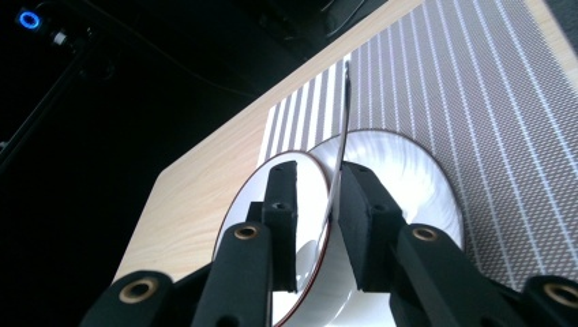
Q1. Is the spot at (x=468, y=235) or the spot at (x=72, y=72) the nearer one?
A1. the spot at (x=468, y=235)

Q2. I want to know how far the spot at (x=139, y=149) is from the camera. Report lengths in metres. Roughly is fine.
A2. about 1.4 metres

Q3. Roughly how much farther back than the spot at (x=258, y=259) is the spot at (x=79, y=76) in metres? Roughly is fine.
A3. about 1.2 metres

Q4. For this photo, is the spot at (x=289, y=256) or the spot at (x=92, y=23) closer to the camera?
A4. the spot at (x=289, y=256)

Q5. Please determine how far apart the spot at (x=139, y=149) and the spot at (x=92, y=23) are. Report lengths in metres. Roughly is fine.
A5. about 0.6 metres

Q6. I'd like to know the distance between the spot at (x=79, y=76) and the spot at (x=468, y=235). Report lengths in metres. Roughly is fine.
A6. about 1.5 metres

